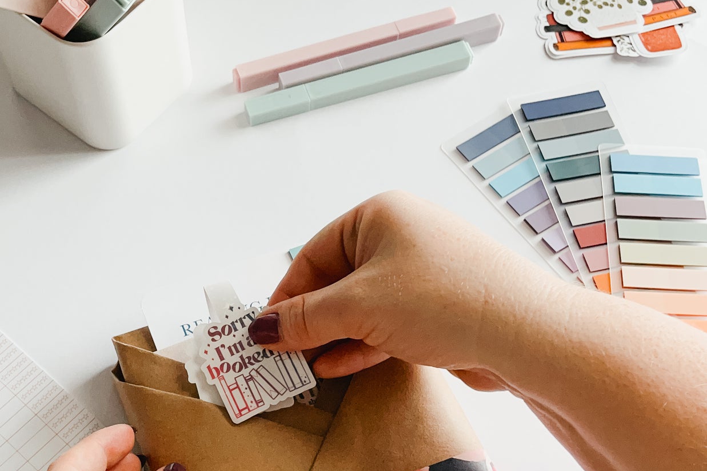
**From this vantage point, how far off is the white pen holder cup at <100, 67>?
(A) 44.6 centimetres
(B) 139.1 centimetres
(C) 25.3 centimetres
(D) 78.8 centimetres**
A

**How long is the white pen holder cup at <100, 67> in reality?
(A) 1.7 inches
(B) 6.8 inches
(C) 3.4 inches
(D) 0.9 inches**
C

